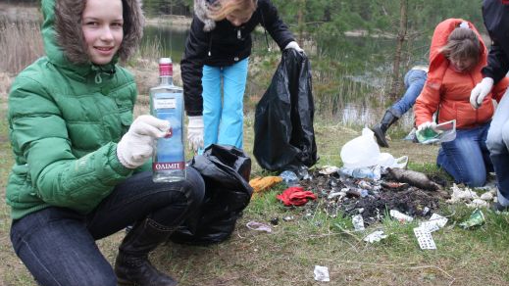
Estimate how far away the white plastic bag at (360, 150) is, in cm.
363.1
